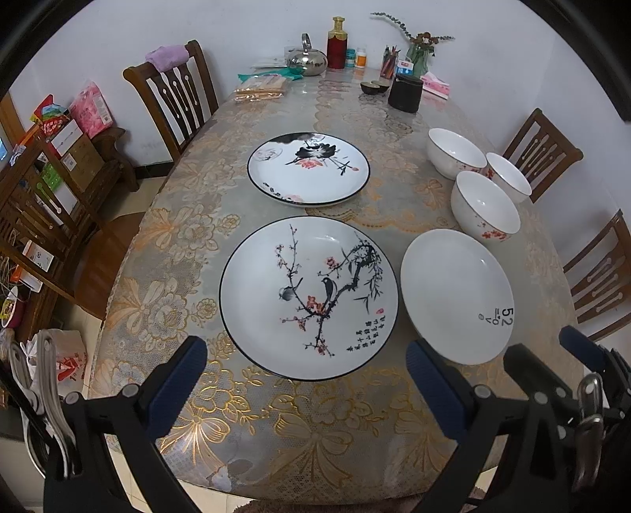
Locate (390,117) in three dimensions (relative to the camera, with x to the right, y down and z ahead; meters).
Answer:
(0.215, -0.387, 0.500)

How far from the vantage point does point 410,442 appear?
0.598 feet

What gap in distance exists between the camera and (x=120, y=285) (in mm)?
258

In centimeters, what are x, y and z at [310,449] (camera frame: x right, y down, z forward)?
(0.4, 17.1, 18.2)

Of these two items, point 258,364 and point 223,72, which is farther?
point 223,72

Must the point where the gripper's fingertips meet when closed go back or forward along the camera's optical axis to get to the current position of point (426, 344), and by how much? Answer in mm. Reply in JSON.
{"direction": "back", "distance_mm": 34}

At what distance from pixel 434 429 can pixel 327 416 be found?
0.391 ft

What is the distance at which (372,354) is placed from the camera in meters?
0.199

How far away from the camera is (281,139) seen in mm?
365

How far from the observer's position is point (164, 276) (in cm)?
26.8

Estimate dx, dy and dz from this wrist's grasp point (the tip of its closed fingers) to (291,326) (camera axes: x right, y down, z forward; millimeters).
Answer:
(-15, 22, 104)

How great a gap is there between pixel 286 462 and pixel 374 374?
4.93 inches

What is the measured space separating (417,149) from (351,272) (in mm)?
355

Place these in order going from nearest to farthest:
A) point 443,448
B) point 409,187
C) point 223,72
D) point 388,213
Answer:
point 443,448
point 388,213
point 409,187
point 223,72

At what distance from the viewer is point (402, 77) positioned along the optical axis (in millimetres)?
455

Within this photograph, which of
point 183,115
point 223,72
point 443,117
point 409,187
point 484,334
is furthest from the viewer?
point 223,72

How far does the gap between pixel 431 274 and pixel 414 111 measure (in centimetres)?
55.2

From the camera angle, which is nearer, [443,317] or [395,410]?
[395,410]

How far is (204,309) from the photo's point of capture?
249 millimetres

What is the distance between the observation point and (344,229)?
0.271m

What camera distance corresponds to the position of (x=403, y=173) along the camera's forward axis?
37.7 centimetres

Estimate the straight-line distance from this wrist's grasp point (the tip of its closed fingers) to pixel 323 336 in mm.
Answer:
106

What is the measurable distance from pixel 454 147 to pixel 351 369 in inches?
18.27

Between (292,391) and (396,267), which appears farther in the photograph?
(396,267)

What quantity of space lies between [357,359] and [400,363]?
6.0cm

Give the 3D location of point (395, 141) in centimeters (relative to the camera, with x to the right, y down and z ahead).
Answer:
(19.0, -27.1, 43.5)

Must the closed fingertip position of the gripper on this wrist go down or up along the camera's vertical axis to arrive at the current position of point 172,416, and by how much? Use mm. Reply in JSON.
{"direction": "down", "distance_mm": 20}
